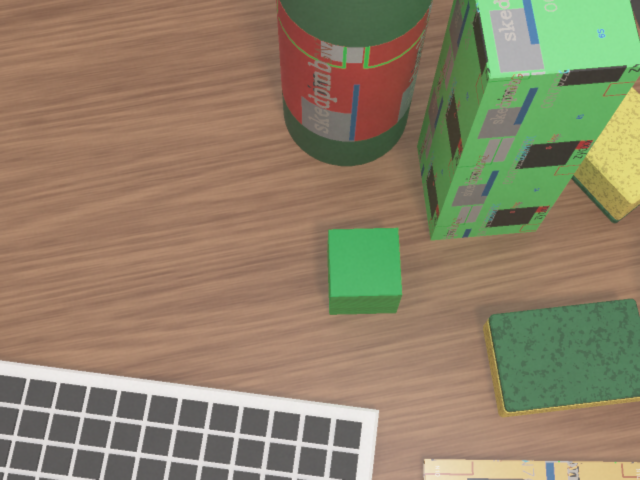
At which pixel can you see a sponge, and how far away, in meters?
(564, 357), 0.568 meters

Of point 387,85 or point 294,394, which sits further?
point 294,394

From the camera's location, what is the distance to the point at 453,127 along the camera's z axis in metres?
0.507

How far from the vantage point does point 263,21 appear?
26.62 inches

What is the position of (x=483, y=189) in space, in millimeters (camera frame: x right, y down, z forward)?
(95, -29, 541)

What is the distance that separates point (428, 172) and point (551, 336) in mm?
130

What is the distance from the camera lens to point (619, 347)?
0.570 metres

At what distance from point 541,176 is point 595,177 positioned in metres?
0.093

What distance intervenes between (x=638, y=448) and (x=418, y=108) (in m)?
0.268

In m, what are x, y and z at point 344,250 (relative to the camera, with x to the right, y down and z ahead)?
(0.015, 0.006, 0.572)

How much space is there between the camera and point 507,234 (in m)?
0.623

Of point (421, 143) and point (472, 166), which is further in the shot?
point (421, 143)

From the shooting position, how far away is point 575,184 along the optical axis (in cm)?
63.5

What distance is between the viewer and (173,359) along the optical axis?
1.945 ft

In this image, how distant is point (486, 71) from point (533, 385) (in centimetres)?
22.5

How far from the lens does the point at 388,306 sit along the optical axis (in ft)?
1.926

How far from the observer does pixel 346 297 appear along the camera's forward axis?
0.565 m
